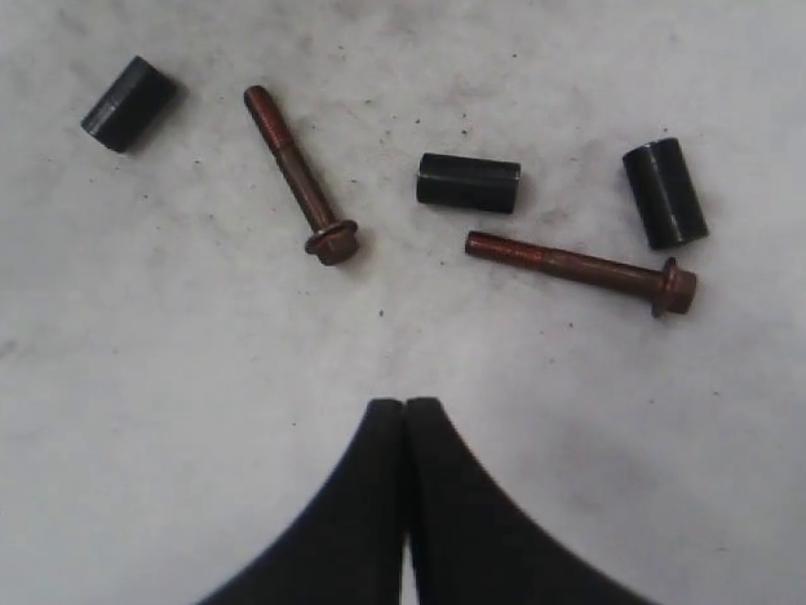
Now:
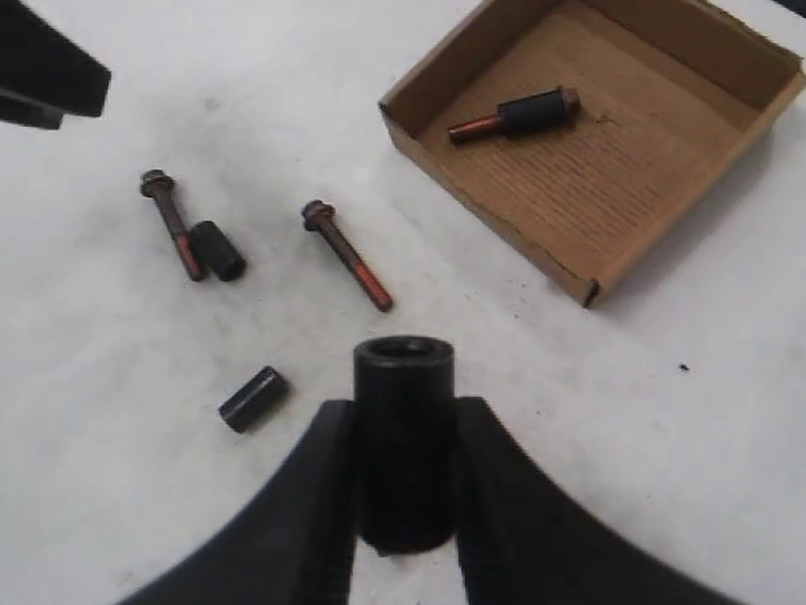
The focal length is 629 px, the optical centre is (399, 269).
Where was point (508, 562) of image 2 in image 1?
on the gripper
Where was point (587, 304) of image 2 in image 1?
out of view
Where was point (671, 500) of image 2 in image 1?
[703, 139]
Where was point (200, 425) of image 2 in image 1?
[69, 155]
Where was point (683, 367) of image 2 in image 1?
out of view
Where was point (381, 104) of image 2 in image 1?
out of view
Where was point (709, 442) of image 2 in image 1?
[754, 55]
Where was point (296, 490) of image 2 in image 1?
on the gripper
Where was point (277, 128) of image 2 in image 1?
out of view
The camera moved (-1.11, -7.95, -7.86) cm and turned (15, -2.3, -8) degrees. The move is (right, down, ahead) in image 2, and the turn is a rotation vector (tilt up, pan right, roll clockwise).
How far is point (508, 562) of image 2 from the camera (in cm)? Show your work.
Same point in image 1: it moves with the camera, so can't triangulate
Depth by eye ≈ 6.9 cm
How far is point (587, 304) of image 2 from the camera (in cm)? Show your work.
Same point in image 1: out of view, so can't triangulate
Depth by eye ≈ 32.8 cm
